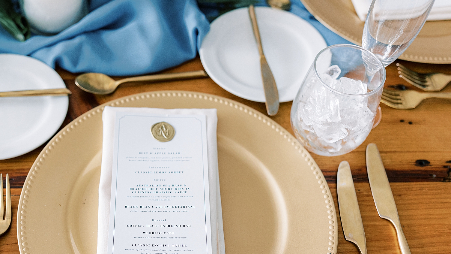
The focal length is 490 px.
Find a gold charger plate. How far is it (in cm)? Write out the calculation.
Location: (252, 234)
Edge pixels: (17, 232), (336, 237)
Size in pixels = sqrt((336 - 17)^2 + (237 - 232)^2) = 319 px
Real size: about 32.7 cm
Depth = focal length * real size / size in pixels = 490 * 32.7 / 319 = 50.2 cm
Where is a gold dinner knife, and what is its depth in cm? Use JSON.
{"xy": [359, 240], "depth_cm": 51.5}
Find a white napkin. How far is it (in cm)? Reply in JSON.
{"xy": [216, 242], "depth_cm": 49.0}
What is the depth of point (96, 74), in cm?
63.6
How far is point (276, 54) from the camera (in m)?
0.659
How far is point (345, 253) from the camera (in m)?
0.516
